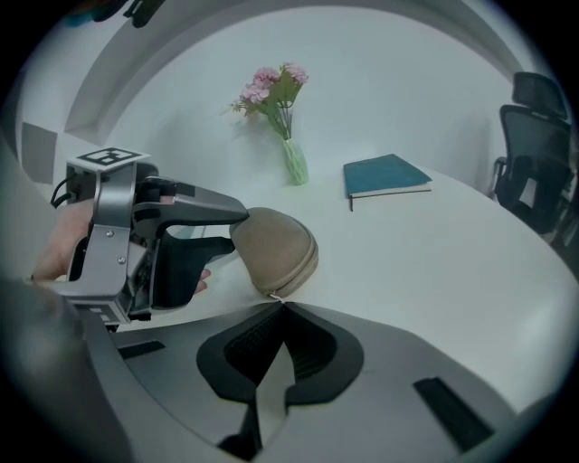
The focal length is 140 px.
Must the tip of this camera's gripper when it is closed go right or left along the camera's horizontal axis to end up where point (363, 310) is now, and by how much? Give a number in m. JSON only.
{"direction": "right", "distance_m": 0.069}

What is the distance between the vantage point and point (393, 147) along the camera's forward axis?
371 millimetres

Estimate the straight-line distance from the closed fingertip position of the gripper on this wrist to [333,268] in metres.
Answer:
0.067

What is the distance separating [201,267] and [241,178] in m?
0.368

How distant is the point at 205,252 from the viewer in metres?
0.144

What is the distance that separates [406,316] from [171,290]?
20.9cm

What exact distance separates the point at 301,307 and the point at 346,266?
0.069 metres

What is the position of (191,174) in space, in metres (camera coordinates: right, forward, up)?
(-0.330, 0.385, 0.208)

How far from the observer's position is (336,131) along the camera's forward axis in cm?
34.8

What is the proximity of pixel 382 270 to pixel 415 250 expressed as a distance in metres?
0.045

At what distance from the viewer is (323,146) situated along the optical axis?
1.230 feet

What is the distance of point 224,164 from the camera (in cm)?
38.4

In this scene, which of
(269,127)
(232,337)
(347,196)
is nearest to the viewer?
(232,337)

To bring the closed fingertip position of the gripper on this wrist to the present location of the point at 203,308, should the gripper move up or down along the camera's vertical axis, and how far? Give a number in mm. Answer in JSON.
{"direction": "down", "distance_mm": 50}

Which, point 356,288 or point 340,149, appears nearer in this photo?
point 356,288

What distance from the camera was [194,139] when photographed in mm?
323

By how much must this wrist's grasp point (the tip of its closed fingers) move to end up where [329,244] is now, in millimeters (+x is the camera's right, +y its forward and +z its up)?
(59, 61, 41)

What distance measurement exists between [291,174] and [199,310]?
373 mm

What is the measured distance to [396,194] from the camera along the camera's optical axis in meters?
0.182

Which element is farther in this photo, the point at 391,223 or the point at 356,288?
the point at 391,223

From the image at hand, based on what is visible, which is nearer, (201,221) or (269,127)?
(201,221)

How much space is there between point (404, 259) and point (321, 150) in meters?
0.395

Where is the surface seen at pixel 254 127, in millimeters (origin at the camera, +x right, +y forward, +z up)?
(-99, 332, 312)

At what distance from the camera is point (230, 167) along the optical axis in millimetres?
393

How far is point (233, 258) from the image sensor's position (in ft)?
0.699

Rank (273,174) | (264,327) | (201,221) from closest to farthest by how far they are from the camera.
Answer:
(264,327), (201,221), (273,174)

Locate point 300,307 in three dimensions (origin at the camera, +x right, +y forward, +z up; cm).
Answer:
(0.9, 9.4, -5.4)
